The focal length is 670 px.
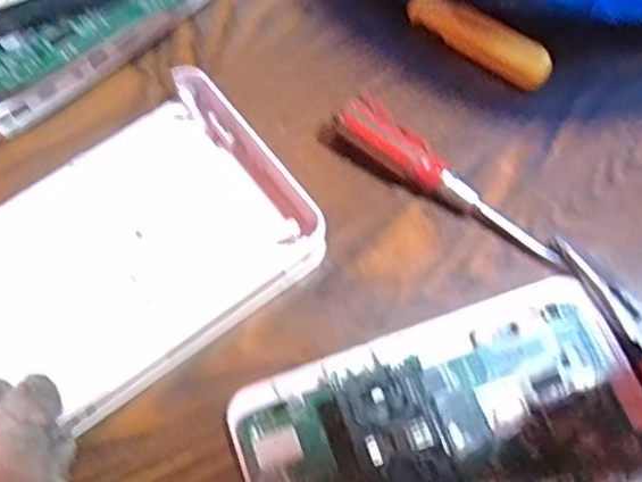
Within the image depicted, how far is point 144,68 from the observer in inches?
14.67

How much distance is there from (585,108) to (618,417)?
0.163m

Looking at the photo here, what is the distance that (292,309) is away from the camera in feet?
1.061

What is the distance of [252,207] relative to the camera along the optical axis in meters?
0.344

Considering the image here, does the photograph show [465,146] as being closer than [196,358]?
No

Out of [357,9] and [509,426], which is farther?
[357,9]

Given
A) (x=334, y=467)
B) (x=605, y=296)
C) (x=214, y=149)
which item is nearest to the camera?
(x=334, y=467)

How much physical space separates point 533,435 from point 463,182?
122mm

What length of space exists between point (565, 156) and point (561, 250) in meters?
0.058

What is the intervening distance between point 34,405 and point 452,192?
0.215 metres

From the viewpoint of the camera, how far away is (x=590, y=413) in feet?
0.979

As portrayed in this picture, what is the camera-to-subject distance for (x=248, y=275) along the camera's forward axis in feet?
1.085

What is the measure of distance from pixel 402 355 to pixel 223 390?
84mm

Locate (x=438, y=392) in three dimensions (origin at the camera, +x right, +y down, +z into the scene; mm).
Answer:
(52, 67, 301)

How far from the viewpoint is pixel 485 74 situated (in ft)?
1.229

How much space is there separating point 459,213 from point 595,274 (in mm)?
69

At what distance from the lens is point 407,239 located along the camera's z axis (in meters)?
0.339

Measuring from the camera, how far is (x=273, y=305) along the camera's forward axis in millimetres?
322

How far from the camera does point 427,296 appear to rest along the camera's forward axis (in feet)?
1.082

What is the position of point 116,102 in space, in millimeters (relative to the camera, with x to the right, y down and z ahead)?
(-113, -76, 365)

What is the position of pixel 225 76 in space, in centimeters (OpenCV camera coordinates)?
(-5.4, -9.2, 37.6)

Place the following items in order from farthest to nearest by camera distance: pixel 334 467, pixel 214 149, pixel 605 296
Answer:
pixel 214 149 → pixel 605 296 → pixel 334 467

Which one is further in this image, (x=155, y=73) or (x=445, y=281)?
(x=155, y=73)
